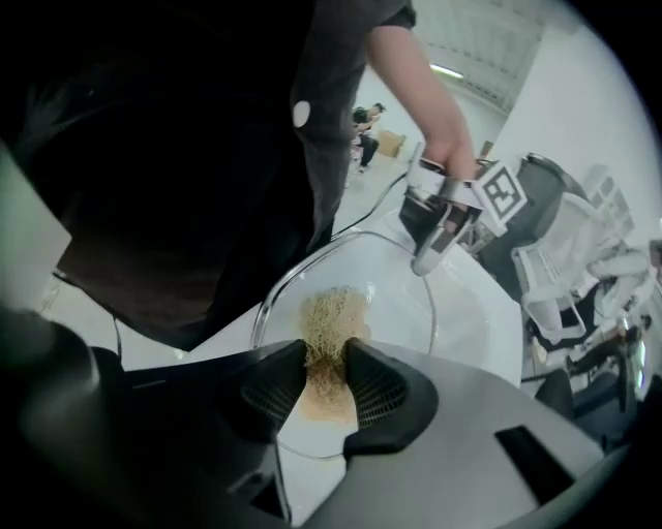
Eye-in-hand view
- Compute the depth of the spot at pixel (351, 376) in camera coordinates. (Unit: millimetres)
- Approx. 92 millimetres
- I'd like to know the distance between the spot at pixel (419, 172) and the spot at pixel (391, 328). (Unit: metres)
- Approx. 0.265 metres
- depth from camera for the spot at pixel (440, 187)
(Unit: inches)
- Approx. 6.4 inches
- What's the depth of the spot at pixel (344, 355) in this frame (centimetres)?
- Approx. 9.1 centimetres
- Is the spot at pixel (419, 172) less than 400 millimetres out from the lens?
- Yes
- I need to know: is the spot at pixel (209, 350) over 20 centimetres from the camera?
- No
